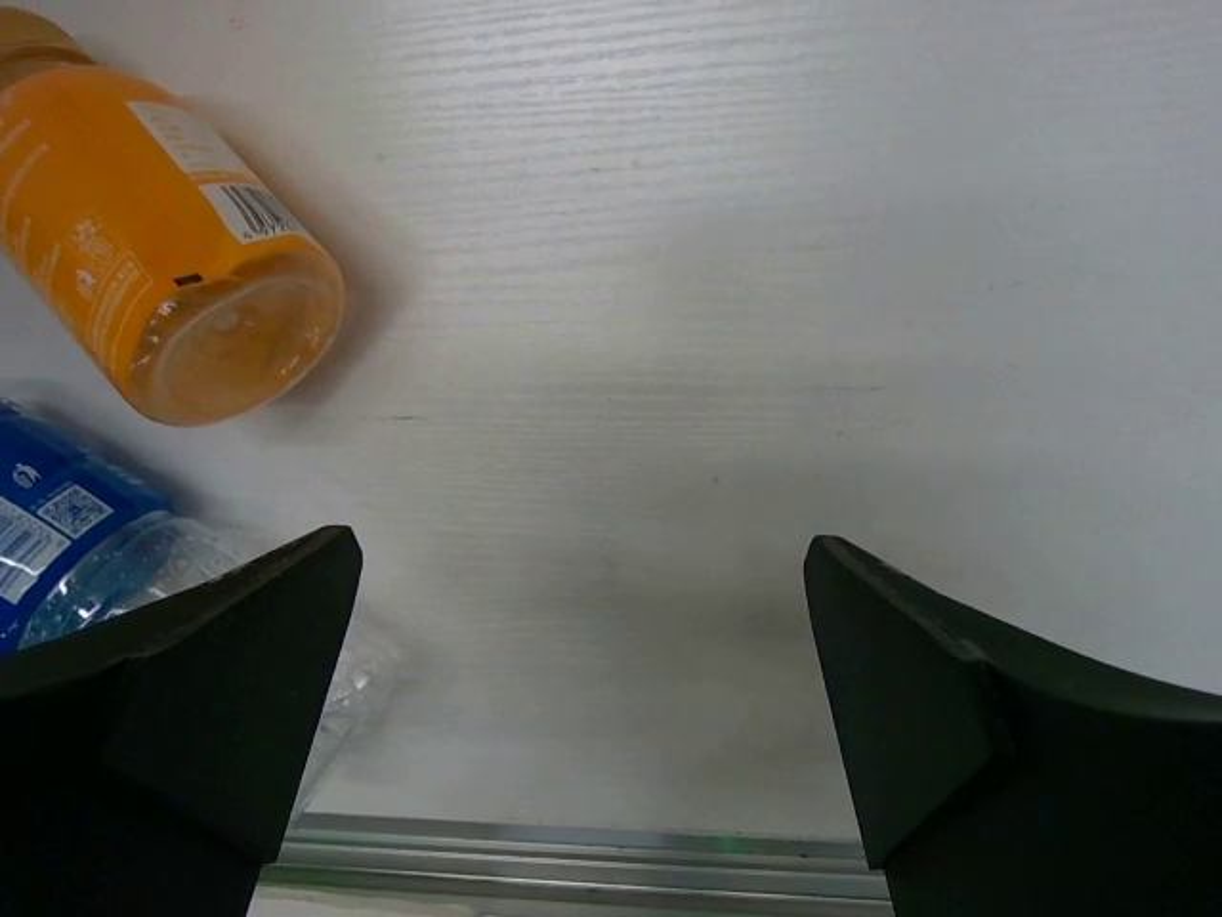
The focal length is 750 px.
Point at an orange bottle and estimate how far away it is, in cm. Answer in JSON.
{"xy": [163, 251], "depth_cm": 17.0}
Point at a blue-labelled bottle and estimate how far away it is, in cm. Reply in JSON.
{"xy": [58, 545], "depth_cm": 20.9}
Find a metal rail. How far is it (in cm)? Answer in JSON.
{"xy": [575, 849], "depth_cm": 28.4}
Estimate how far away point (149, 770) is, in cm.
8.4
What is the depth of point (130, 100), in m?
0.187
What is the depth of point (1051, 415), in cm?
22.4
